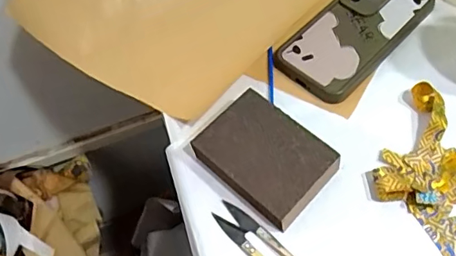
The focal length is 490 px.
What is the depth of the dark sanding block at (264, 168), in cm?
38.6
